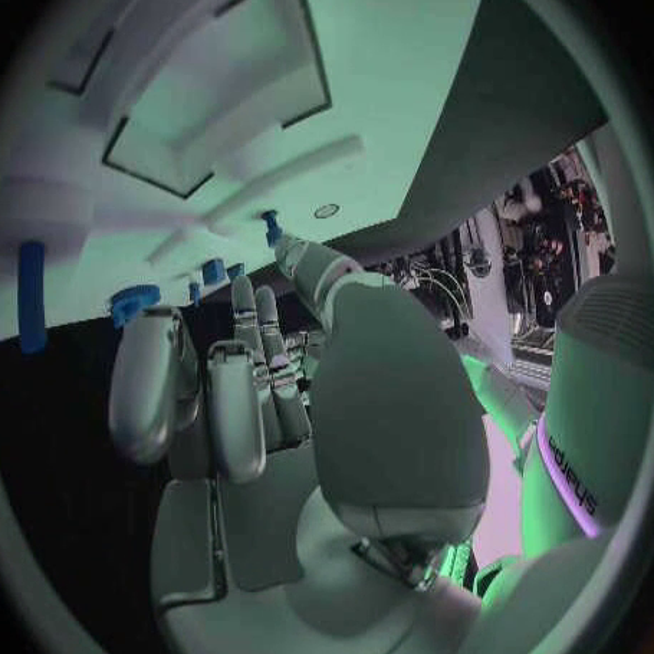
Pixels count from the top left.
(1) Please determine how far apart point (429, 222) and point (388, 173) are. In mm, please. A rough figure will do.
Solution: 219
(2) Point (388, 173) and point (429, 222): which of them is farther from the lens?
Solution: point (429, 222)
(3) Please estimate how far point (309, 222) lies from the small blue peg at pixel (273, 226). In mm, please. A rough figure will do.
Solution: 52
